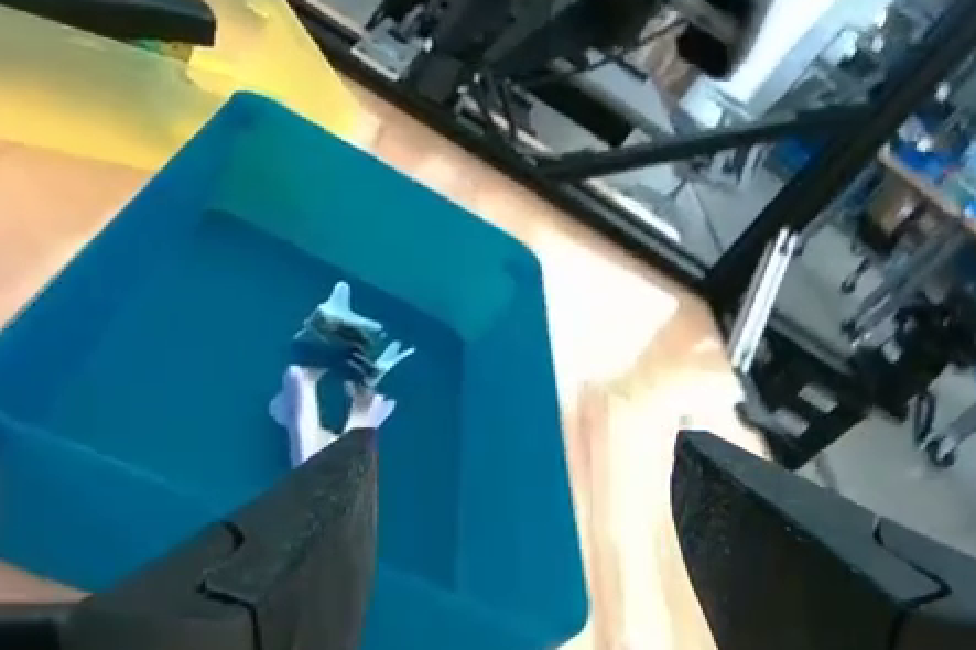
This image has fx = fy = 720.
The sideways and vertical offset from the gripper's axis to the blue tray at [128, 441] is 127 mm left and 70 mm down.
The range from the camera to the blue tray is 253 mm.
